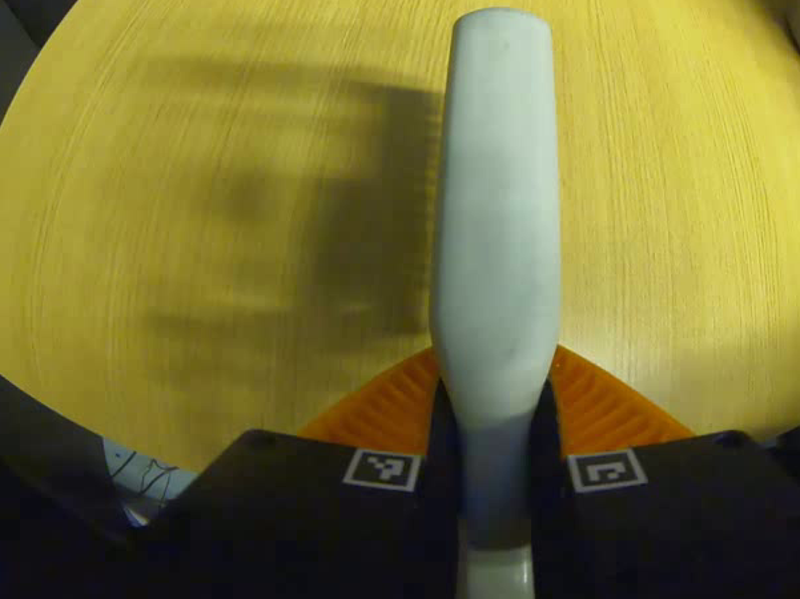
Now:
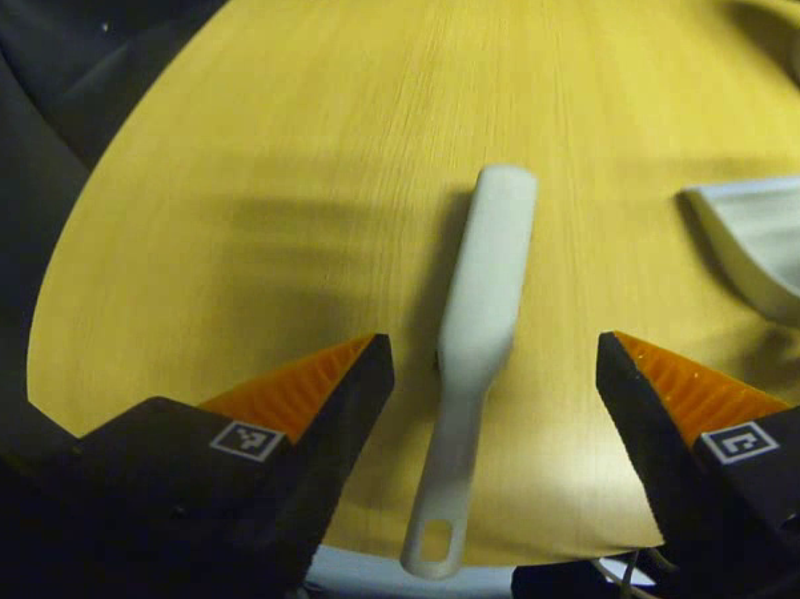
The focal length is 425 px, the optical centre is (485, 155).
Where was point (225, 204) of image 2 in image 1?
[221, 72]
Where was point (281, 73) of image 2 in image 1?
out of view
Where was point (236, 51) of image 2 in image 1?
out of view
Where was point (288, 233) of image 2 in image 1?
[303, 108]
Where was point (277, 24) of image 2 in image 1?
out of view
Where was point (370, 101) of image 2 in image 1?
out of view
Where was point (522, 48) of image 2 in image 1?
out of view
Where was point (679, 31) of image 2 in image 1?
out of view
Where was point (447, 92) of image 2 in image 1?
out of view
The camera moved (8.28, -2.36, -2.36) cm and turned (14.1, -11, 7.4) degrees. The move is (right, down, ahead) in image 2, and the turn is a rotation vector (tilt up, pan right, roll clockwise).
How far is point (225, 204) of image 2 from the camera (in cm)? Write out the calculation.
Same point in image 1: (221, 72)
Lens distortion: too large to triangulate
Estimated depth ≈ 29.9 cm
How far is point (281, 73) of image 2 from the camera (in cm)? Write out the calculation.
Same point in image 1: out of view, so can't triangulate
Estimated depth ≈ 41.0 cm
